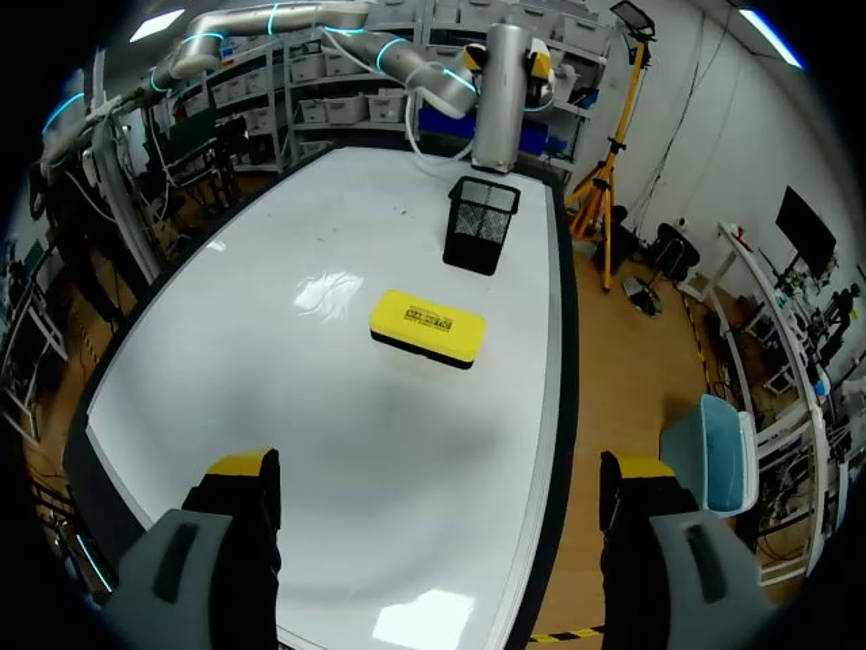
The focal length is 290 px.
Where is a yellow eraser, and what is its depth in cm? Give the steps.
Location: (440, 332)
Opposite edges: (373, 311), (480, 345)
Span in pixels = √((480 - 373)² + (345 - 311)²) = 112 px
True span ≈ 11.0 cm
Distance = focal length × true span / span in pixels = 290 × 11.0 / 112 = 28.5 cm
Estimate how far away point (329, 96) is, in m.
1.53
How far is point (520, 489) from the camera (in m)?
0.21
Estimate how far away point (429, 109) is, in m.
1.49
